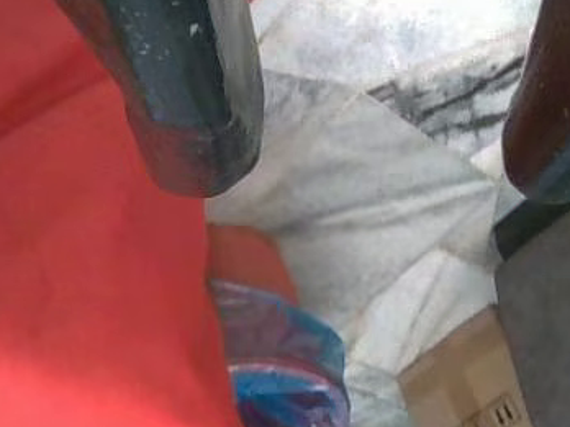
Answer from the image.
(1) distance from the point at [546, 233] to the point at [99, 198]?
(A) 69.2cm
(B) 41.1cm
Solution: A
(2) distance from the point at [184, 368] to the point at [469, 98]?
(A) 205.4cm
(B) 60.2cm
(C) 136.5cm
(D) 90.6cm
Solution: B
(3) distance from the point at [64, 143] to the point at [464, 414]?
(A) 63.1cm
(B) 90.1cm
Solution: B
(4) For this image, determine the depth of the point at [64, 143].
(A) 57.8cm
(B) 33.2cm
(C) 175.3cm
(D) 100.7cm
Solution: B
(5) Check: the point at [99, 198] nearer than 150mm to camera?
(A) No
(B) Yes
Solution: A
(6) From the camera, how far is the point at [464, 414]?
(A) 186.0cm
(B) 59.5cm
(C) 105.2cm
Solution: C
